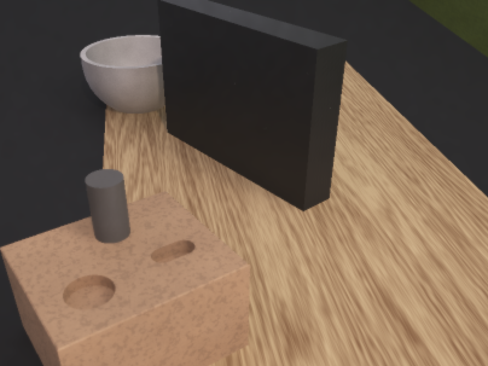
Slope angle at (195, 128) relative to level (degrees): 90
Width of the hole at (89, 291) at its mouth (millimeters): 19
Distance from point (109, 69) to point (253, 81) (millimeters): 137
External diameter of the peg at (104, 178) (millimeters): 15
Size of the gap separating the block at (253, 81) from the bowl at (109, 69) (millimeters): 21
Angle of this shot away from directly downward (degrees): 59
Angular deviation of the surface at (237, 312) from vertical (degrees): 0
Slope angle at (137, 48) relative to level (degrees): 85
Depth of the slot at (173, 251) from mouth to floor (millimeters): 6
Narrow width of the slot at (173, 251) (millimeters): 10
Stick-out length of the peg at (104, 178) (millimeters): 26
